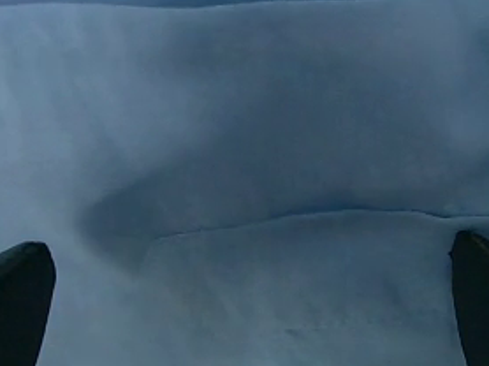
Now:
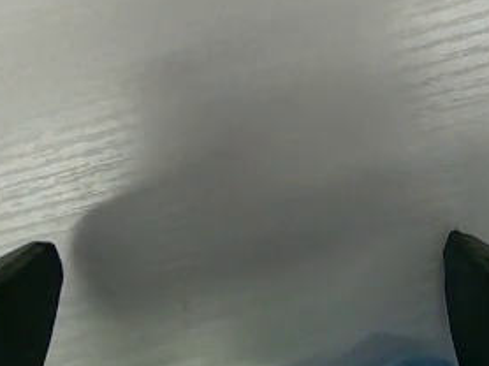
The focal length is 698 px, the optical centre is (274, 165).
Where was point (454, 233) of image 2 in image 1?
moved
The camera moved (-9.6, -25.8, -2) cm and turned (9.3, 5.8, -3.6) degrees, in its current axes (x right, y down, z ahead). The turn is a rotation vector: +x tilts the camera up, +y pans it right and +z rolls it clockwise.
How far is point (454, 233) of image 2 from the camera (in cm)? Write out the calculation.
In image 1: it moved, so can't triangulate
Depth ≈ 14.6 cm
